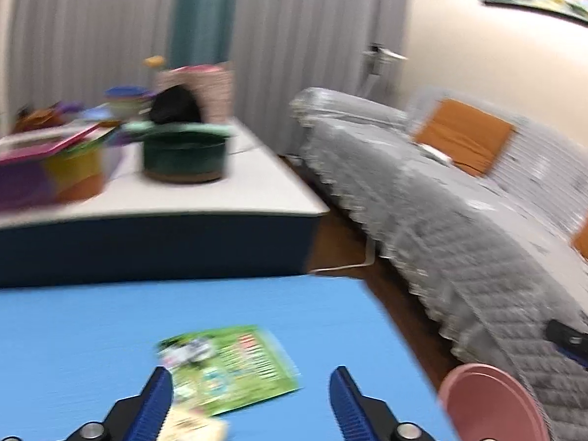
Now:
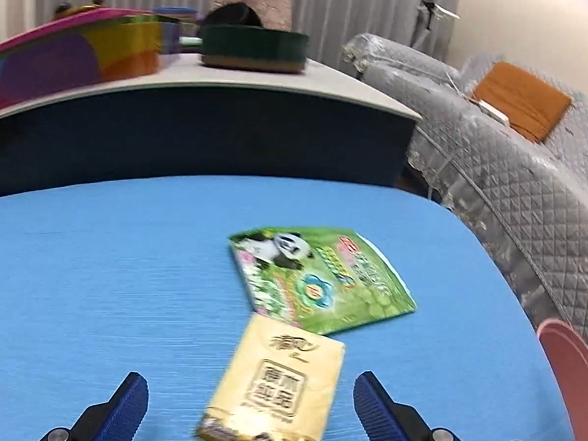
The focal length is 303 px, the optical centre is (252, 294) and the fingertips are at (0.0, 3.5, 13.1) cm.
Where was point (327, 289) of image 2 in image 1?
[224, 380]
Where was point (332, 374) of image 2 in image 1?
out of view
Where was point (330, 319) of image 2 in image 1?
[222, 404]
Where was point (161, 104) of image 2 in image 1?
[104, 230]
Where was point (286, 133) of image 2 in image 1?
[204, 246]
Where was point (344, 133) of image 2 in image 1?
[253, 240]
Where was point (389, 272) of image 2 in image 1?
[280, 360]
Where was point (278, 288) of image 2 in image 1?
[188, 383]
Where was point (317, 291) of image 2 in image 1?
[217, 383]
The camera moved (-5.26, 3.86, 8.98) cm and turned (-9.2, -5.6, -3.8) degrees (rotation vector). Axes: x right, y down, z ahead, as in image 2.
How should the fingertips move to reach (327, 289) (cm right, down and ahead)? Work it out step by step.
In image 1: (224, 380)
Lens distortion: small
With the camera's turn undone = (224, 380) rotated by (9.2, 5.6, 3.8) degrees = (250, 328)
Disparity in x = 250 - 327 = -77 px
Pixels from centre = 250 - 252 = -2 px
Depth = (focal length · move right - pixels from centre · move ahead) / disparity = (303 · (-5.26) - (-2) · 8.98) / (-77) = (-1593.78 - (-17.96)) / (-77) = -1575.82 / (-77) = 20.5 cm
Right of the camera ≈ 5.2 cm
Down from the camera ≈ -0.3 cm
From the fingertips = (right, down, depth) - fingertips = (5.2, -0.3, 20.5) - (0.0, 3.5, 13.1) = (5.2, -3.8, 7.4) cm
Between the fingers? no
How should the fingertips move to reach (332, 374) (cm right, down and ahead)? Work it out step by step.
In image 1: out of view, so can't triangulate
Depth ≈ 13.7 cm
Right of the camera ≈ 3.8 cm
Down from the camera ≈ 3.8 cm
From the fingertips = (right, down, depth) - fingertips = (3.8, 3.8, 13.7) - (0.0, 3.5, 13.1) = (3.8, 0.3, 0.6) cm
Between the fingers? maybe
